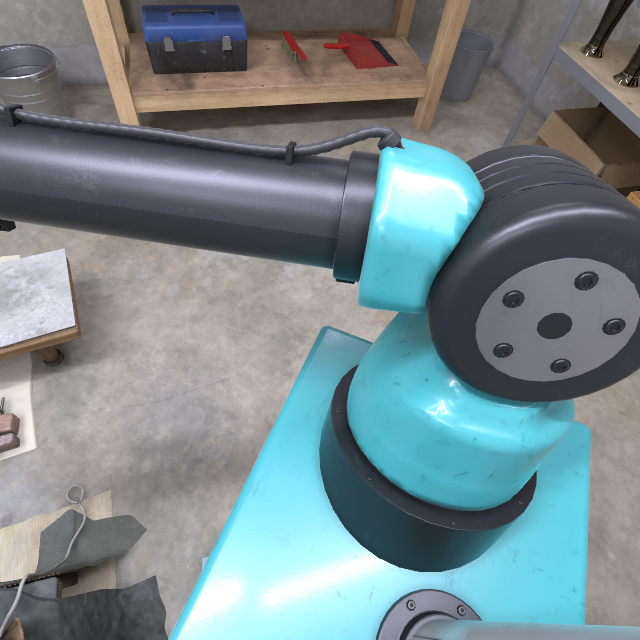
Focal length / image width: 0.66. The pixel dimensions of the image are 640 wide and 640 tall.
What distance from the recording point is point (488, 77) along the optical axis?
254.6 centimetres

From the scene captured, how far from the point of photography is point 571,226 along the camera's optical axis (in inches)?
7.74

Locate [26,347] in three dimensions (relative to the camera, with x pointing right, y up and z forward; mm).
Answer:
(-743, -70, 1091)

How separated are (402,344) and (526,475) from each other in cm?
12.3

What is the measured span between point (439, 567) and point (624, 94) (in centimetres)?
174.8

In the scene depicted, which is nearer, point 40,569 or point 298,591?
point 298,591

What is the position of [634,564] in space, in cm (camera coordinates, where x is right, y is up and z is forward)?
(81.8, -63.6, 112.1)

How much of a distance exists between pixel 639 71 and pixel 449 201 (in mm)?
1779

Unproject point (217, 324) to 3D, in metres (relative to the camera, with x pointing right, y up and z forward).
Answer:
(-0.337, -0.015, 1.419)

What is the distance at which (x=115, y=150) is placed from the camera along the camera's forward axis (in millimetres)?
248

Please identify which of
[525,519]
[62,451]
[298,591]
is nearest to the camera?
[298,591]

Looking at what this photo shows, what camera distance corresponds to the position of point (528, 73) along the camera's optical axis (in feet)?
7.81

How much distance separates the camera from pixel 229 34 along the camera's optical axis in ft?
5.66

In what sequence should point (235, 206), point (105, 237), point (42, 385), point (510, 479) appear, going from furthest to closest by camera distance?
1. point (105, 237)
2. point (42, 385)
3. point (510, 479)
4. point (235, 206)

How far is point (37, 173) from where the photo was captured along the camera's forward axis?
0.820ft

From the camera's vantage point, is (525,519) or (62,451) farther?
(62,451)

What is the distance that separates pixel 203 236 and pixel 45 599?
85.6 cm

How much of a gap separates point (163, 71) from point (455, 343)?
78.00 inches

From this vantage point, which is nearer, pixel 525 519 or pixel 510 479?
pixel 510 479

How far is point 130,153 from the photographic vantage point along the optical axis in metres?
0.25

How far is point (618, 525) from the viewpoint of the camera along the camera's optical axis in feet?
3.85

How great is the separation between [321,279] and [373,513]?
1280 millimetres

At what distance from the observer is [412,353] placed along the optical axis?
1.007 ft
